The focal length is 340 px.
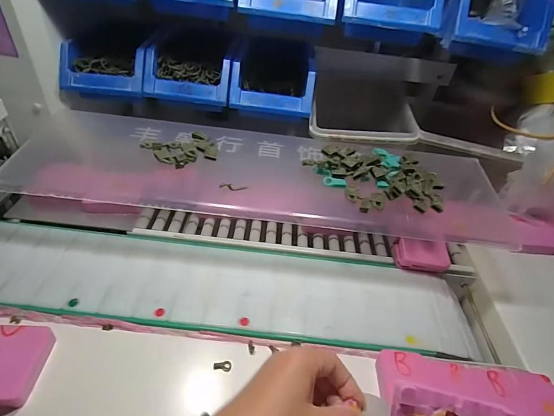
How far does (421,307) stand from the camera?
41.9 centimetres

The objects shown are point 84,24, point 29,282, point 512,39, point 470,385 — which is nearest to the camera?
point 470,385

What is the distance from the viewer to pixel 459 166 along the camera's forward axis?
0.587 meters

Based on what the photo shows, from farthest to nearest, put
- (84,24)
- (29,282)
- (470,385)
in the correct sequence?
1. (84,24)
2. (29,282)
3. (470,385)

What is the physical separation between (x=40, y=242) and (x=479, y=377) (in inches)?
21.06

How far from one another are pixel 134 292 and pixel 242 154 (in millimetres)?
223

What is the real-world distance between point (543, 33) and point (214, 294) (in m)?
0.527

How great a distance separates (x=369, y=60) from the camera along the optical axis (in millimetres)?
629

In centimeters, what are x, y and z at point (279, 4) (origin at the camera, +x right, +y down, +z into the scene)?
(0.3, -25.5, 42.6)

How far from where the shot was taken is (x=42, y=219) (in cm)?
49.9

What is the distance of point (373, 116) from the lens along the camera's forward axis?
2.233 feet

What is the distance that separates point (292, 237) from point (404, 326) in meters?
0.191

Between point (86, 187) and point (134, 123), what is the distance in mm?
123

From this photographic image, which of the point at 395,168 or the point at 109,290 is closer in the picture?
the point at 109,290

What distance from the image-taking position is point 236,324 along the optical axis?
0.383m

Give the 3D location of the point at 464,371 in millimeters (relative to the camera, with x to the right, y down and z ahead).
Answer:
(195, 170, 353)

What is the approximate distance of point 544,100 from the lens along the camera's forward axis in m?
0.519

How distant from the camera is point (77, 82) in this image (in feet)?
1.667

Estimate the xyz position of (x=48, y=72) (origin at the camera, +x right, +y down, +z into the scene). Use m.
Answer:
(-0.335, -0.200, 0.499)

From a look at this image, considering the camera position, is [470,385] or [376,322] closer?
[470,385]

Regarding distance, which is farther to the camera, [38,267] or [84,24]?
[84,24]

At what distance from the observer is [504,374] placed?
0.356 meters

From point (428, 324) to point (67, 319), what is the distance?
410 mm
